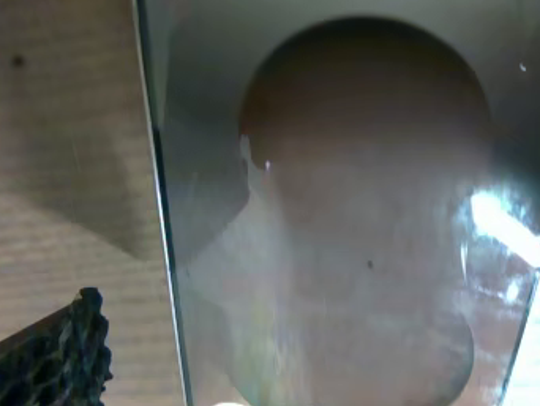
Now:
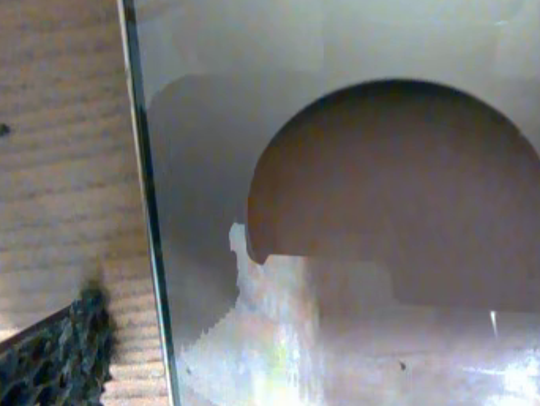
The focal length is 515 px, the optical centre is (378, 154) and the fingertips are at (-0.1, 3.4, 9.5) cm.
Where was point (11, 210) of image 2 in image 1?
[26, 135]
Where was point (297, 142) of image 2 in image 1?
[281, 76]
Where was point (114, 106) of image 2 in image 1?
[117, 41]
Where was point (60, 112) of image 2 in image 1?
[69, 46]
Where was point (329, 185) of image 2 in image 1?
[307, 111]
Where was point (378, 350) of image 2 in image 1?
[350, 254]
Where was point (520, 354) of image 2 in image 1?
[469, 256]
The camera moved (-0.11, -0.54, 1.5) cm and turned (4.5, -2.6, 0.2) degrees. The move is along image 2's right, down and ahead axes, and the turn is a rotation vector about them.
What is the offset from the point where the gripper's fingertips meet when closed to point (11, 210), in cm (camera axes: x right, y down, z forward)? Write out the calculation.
Same point in image 1: (26, 135)
Lens distortion: small
Corrected for the turn = (26, 135) rotated by (-4.5, 2.6, -0.2) degrees = (59, 177)
Shift in x = 59 - 11 = 48 px
Pixels from centre = 59 - 378 = -319 px
Depth = (focal length × move right - pixels from centre × move ahead) / shift = (515 × (-0.11) - (-319) × 1.5) / 48 = (-56.65 - (-478.5)) / 48 = 421.85 / 48 = 8.8 cm
Right of the camera = (x - centre x) × depth / focal length = (11 - 378) × 8.8 / 515 = -6.3 cm
Down from the camera = (y - centre y) × depth / focal length = (210 - 154) × 8.8 / 515 = 1.0 cm
Offset = (right, down, depth) - fingertips = (-6.3, 1.0, 8.8) - (-0.1, 3.4, 9.5) = (-6.2, -2.4, -0.7) cm
Between the fingers? no
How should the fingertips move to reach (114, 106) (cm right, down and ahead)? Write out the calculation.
Same point in image 1: (117, 41)
Lens distortion: small
Corrected for the turn = (117, 41) rotated by (-4.5, 2.6, -0.2) degrees = (149, 86)
Shift in x = 149 - 114 = 35 px
Pixels from centre = 149 - 378 = -229 px
Depth = (focal length × move right - pixels from centre × move ahead) / shift = (515 × (-0.11) - (-229) × 1.5) / 35 = (-56.65 - (-343.5)) / 35 = 286.85 / 35 = 8.2 cm
Right of the camera = (x - centre x) × depth / focal length = (114 - 378) × 8.2 / 515 = -4.2 cm
Down from the camera = (y - centre y) × depth / focal length = (106 - 154) × 8.2 / 515 = -0.8 cm
Offset = (right, down, depth) - fingertips = (-4.2, -0.8, 8.2) - (-0.1, 3.4, 9.5) = (-4.1, -4.2, -1.3) cm
Between the fingers? no
